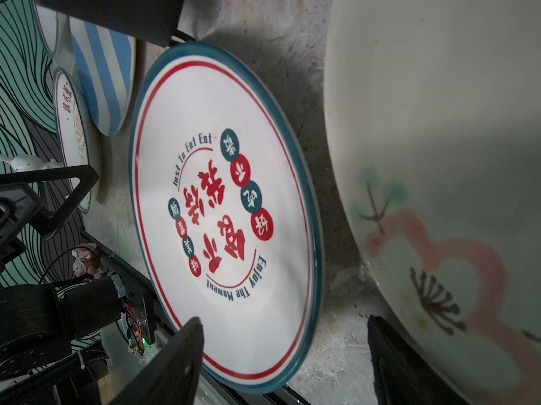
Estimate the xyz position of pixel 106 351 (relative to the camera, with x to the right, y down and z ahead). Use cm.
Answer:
(-40.2, 34.2, 59.1)

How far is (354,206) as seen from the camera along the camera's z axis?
7.8 cm

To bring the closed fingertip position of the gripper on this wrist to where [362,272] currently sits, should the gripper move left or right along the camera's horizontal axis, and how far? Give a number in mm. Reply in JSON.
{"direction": "right", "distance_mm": 37}

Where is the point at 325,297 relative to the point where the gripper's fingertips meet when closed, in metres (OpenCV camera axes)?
(0.024, -0.003, 0.022)

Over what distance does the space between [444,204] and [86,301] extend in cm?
39.9

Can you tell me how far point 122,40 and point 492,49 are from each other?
0.924 ft

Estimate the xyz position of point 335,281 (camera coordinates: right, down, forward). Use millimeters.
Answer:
(32, 37, 111)

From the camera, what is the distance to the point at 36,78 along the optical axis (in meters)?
0.50

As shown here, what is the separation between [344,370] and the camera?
11.7 cm

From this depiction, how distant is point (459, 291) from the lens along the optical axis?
0.07m

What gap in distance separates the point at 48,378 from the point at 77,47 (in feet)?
2.20

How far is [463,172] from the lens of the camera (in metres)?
0.07

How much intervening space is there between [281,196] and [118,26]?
0.384 ft

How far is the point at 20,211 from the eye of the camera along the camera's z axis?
0.473ft

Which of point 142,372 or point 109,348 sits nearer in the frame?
point 142,372

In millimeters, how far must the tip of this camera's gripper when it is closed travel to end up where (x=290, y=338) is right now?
26

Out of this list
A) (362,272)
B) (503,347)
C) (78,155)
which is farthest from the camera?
(78,155)

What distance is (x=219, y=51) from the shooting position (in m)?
0.11

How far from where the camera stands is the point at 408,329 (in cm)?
7.2

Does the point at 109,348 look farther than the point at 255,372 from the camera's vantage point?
Yes

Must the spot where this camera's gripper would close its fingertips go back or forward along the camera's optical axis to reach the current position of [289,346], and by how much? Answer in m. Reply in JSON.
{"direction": "forward", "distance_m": 0.018}

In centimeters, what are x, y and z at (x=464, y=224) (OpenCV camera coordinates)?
(6.3, 0.7, 7.0)

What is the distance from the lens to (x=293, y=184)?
9.4 cm

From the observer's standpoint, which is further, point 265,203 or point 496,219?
point 265,203

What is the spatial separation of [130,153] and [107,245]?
0.29 m

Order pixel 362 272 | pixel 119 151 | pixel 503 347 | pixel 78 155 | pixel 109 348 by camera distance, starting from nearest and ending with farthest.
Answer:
pixel 503 347 → pixel 362 272 → pixel 119 151 → pixel 78 155 → pixel 109 348

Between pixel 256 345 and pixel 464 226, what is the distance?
12.8cm
